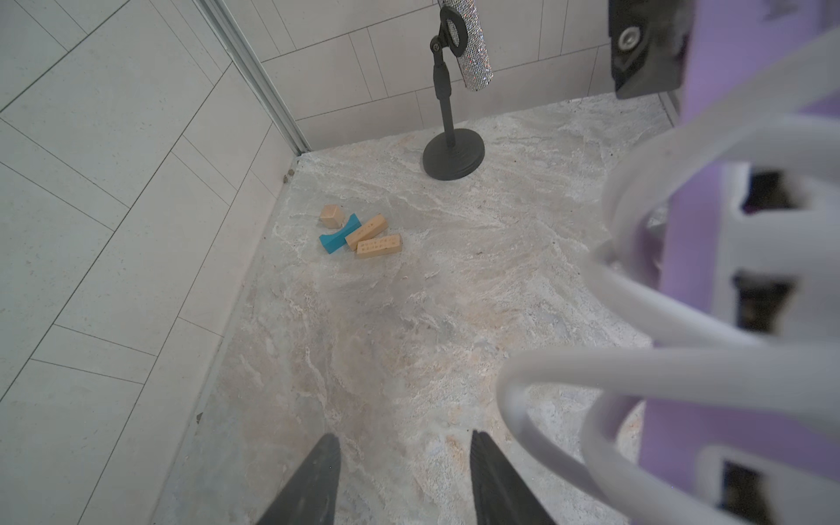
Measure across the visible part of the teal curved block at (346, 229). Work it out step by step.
True span ≈ 7.4 cm
Edges: (323, 246), (360, 221)
Span in the image = √((360 - 323)² + (246 - 221)²) = 45 px
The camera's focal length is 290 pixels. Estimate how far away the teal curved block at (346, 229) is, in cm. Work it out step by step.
Distance = focal length · true span / span in the image = 290 · 7.4 / 45 = 47.7 cm
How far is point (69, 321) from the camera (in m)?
0.342
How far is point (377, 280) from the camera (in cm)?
46.8
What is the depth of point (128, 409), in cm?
39.0
